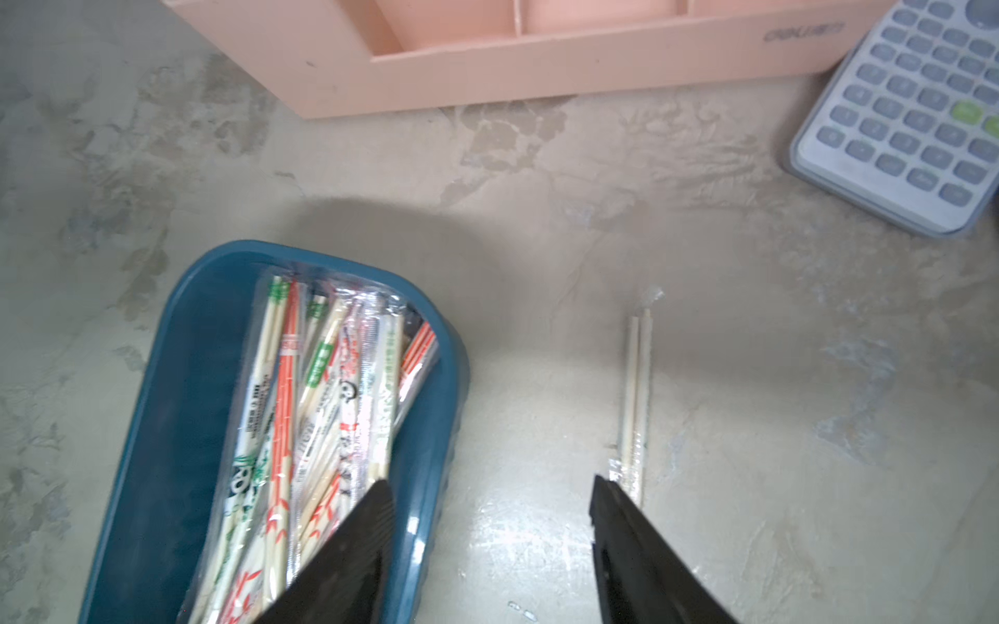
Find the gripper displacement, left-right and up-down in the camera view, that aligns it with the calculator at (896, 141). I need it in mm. right 193 millimeters / up 80 millimeters
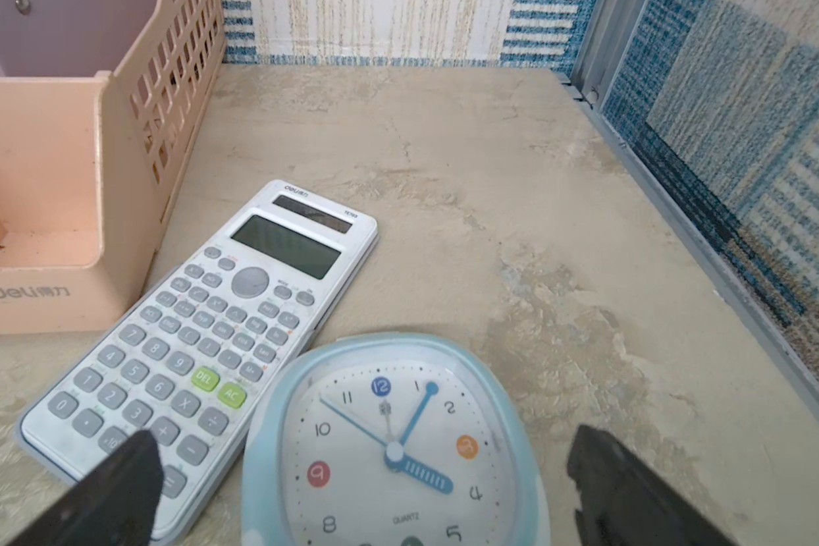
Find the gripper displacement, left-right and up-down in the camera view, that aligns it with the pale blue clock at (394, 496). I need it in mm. right 7 millimeters / down 58 millimeters
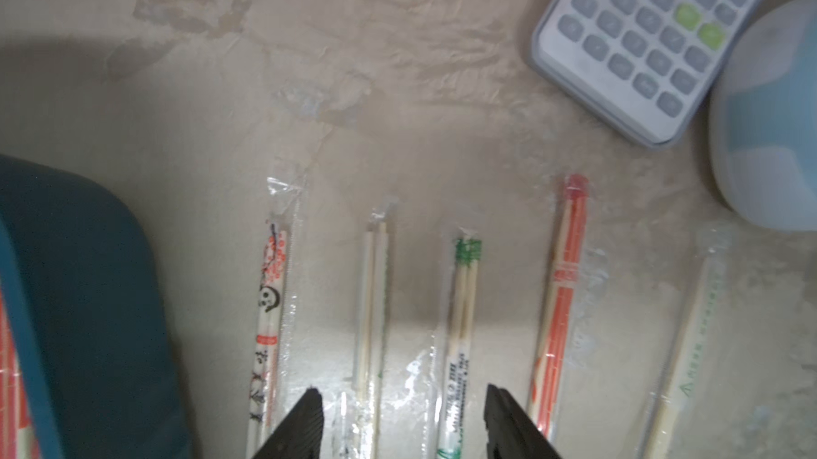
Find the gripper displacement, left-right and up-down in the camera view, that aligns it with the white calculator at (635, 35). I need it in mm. right 102 millimeters / up 104 millimeters
